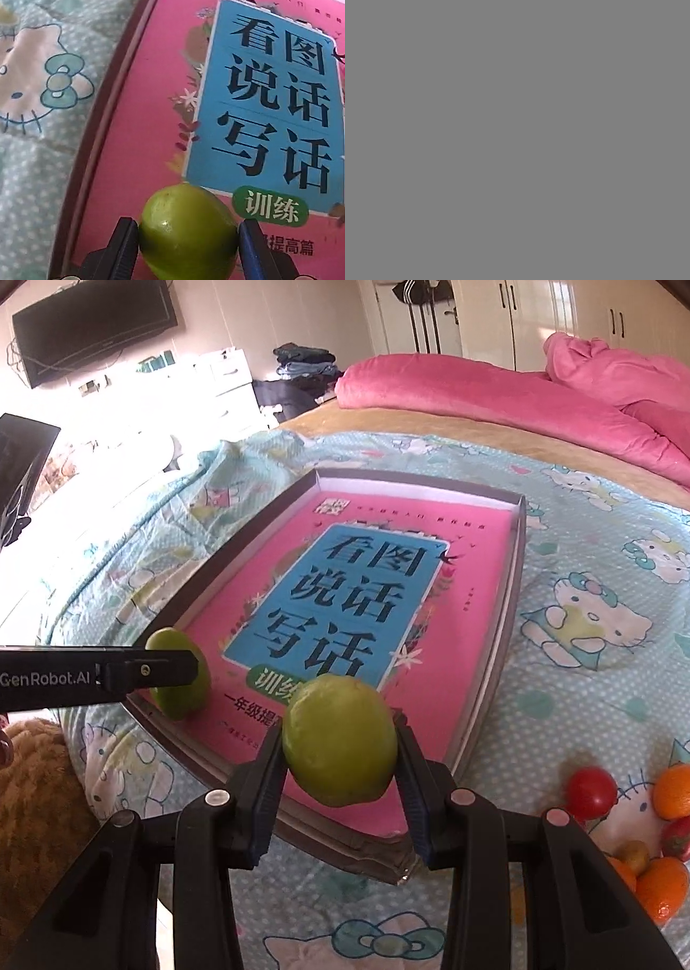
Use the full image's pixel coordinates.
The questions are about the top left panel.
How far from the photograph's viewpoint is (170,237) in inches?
4.19

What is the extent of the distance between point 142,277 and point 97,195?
0.162ft

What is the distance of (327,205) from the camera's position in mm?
175

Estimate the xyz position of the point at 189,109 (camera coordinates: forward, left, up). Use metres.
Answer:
(0.185, -0.010, 0.019)

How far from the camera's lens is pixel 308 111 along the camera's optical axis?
20.0cm

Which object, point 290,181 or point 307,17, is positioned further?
point 307,17

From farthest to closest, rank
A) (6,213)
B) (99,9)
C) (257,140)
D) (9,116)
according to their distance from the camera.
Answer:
(99,9) > (257,140) > (9,116) > (6,213)

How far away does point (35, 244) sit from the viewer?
0.461 feet

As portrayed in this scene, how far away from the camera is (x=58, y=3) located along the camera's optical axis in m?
0.21

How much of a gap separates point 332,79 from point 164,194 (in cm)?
18.2

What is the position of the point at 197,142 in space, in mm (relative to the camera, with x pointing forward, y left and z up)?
(177, -14, -2)

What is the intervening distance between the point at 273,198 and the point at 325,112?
83 mm

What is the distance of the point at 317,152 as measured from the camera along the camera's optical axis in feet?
0.62

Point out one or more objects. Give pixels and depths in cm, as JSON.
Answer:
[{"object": "green fruit", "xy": [188, 238], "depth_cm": 10.5}]

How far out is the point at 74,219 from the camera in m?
0.14

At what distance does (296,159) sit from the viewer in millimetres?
184

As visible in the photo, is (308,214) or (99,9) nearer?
(308,214)

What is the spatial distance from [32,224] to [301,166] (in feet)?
0.54
